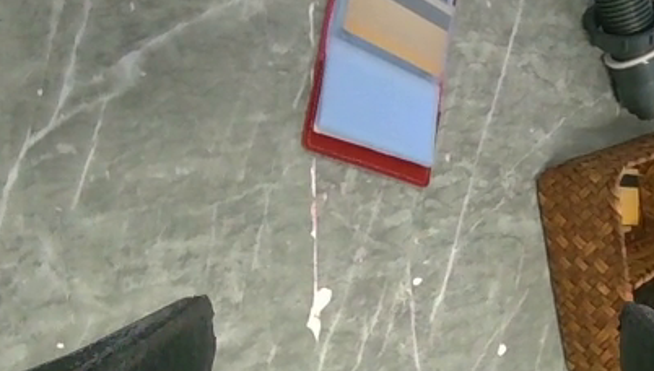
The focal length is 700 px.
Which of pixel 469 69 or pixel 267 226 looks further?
pixel 469 69

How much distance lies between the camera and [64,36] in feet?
1.25

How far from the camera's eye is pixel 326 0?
468 mm

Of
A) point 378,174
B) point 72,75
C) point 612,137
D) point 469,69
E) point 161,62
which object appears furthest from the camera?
point 612,137

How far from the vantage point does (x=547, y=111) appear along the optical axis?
1.921ft

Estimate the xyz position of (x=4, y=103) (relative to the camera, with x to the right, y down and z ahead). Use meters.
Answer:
(-0.151, -0.038, 0.366)

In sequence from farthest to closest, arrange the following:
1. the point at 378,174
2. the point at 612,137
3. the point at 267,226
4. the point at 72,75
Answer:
the point at 612,137, the point at 378,174, the point at 267,226, the point at 72,75

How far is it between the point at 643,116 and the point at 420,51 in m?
0.26

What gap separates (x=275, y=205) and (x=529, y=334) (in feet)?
0.84

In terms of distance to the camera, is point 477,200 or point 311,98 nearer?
point 311,98

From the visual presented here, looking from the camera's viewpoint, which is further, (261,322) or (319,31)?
(319,31)

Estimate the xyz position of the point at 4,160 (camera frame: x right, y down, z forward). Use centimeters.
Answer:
(-15.2, -1.1, 36.4)

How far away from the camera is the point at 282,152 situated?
445 mm

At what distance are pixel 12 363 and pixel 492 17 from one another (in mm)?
404

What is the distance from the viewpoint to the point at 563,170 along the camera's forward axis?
55.7 centimetres

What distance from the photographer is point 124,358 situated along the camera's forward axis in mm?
113

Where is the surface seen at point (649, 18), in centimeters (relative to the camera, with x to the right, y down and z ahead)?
(28.0, -14.6, 58.4)

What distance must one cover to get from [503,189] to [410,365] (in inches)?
6.33

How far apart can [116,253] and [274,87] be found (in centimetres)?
13.5

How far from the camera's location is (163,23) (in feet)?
1.34

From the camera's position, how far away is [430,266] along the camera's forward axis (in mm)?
507

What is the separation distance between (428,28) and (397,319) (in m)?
0.21

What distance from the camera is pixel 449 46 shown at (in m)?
0.53
